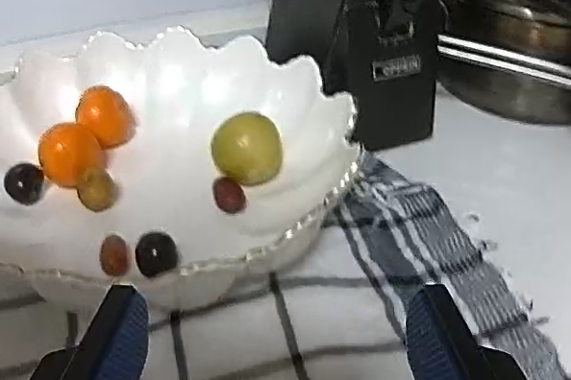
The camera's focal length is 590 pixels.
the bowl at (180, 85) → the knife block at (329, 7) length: 0.140 m
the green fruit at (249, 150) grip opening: 0.047 m
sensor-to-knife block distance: 0.412 m
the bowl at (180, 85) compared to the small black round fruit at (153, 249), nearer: The small black round fruit
